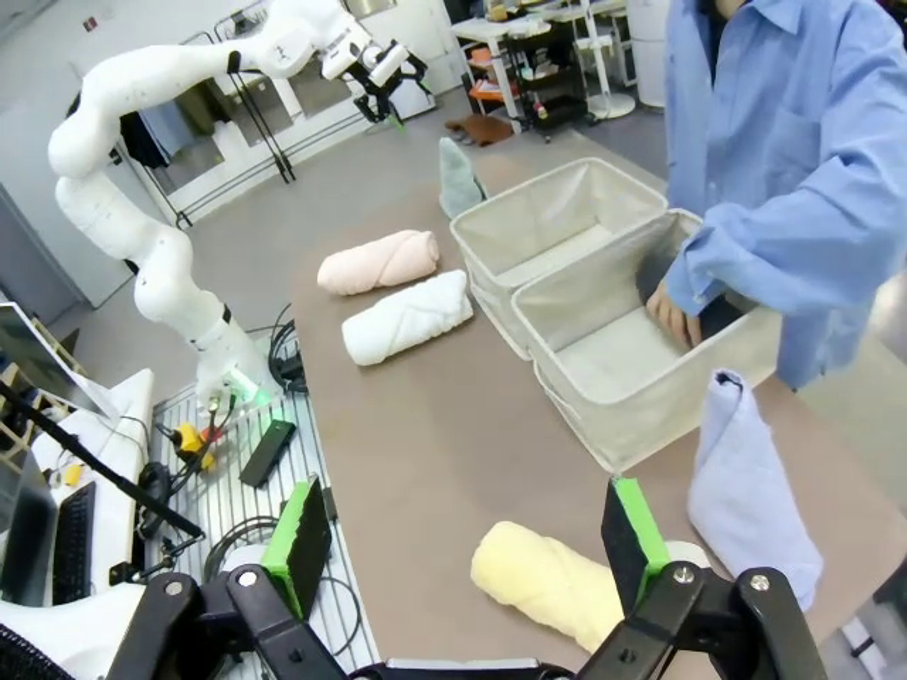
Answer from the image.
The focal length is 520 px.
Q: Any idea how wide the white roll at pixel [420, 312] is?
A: 9.0 cm, roughly.
